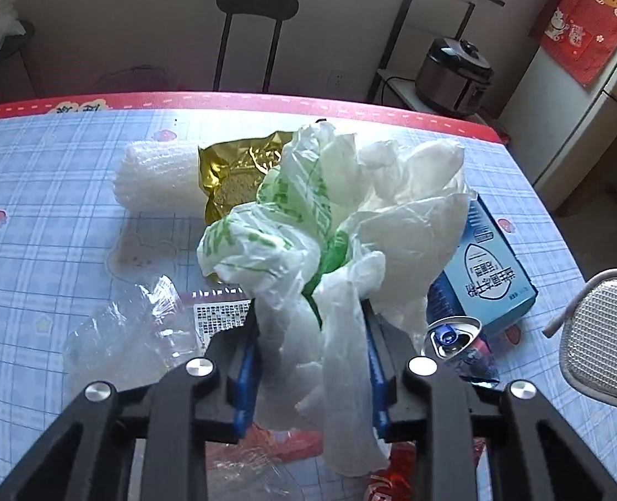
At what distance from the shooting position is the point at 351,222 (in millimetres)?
118

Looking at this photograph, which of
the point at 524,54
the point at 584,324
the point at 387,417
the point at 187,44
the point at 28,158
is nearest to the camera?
the point at 387,417

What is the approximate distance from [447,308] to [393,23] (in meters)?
1.288

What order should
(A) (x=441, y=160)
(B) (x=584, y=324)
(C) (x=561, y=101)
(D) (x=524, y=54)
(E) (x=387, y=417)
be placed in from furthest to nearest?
1. (D) (x=524, y=54)
2. (C) (x=561, y=101)
3. (B) (x=584, y=324)
4. (A) (x=441, y=160)
5. (E) (x=387, y=417)

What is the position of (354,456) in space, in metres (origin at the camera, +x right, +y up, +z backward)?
(0.015, -0.067, -0.094)

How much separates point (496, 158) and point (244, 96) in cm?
41.1

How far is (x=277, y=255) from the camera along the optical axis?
0.105 m

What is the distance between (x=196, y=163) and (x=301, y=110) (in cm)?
22.7

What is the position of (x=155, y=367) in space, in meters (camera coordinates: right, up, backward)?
(-0.087, -0.069, -0.173)

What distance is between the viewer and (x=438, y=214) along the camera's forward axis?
0.377ft

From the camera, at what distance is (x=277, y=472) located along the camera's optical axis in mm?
159

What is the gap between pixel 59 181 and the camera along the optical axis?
0.287 meters

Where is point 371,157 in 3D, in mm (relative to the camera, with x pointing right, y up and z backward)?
(24, 35, -125)

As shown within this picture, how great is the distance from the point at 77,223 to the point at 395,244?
29.3cm

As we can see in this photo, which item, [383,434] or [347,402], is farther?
[347,402]

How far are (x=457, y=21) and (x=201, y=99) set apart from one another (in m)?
1.348

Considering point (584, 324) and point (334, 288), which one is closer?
point (334, 288)

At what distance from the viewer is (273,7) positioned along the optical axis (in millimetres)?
790

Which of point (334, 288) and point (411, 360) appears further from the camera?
point (334, 288)

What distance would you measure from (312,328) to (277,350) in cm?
1.3

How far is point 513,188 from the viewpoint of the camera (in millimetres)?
453

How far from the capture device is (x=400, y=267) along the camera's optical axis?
0.398 feet

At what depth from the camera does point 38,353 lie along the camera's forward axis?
19.7 cm
